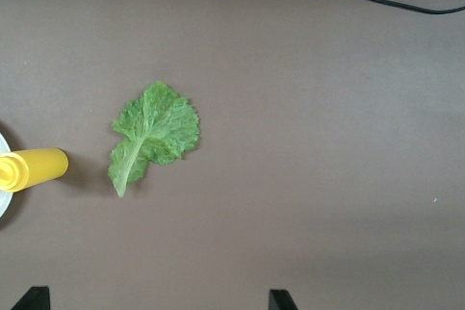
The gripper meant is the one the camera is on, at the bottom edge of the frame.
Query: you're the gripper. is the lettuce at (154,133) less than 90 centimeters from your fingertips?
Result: Yes
